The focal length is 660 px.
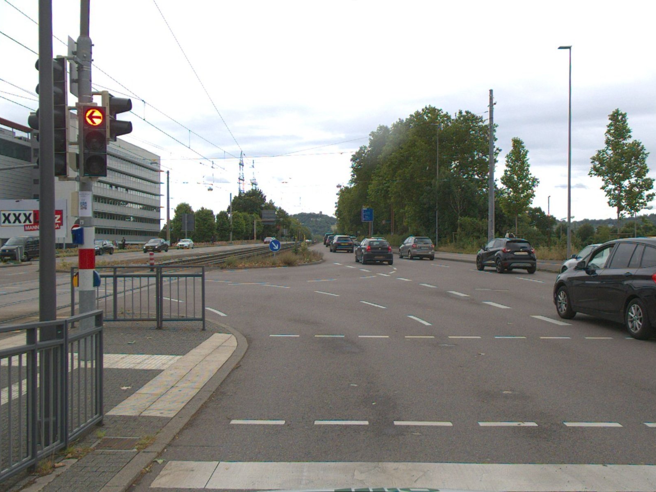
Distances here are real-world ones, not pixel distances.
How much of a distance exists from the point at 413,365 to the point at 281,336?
300 centimetres

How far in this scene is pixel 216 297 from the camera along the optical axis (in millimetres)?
17043

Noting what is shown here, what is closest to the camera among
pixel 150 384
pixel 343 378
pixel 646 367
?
pixel 150 384

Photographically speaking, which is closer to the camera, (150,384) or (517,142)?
(150,384)

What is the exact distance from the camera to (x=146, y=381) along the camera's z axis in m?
7.15

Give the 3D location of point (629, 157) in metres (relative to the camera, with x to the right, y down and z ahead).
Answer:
(15.94, -4.46, 34.48)

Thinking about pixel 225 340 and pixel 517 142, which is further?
pixel 517 142

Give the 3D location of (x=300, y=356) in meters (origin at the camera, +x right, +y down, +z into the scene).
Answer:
(-0.37, 1.42, 8.94)

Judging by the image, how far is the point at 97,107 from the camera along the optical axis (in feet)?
25.5

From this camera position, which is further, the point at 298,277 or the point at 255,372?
the point at 298,277

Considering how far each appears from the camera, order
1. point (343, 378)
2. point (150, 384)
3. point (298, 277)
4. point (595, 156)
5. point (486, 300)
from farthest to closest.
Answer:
point (595, 156) → point (298, 277) → point (486, 300) → point (343, 378) → point (150, 384)

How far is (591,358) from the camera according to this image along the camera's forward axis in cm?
883

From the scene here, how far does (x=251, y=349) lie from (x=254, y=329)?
1.96 m

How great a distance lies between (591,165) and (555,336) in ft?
89.5

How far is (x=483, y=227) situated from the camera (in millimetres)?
57137

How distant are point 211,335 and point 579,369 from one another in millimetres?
5514

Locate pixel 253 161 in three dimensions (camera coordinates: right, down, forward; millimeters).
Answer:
(-5811, -6330, 52127)

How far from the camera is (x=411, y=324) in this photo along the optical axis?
39.8 feet

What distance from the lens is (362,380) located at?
7428 millimetres

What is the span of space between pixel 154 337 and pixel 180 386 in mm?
3521

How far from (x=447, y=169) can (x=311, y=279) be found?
47457mm

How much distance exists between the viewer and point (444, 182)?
203ft

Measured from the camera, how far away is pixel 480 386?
710cm
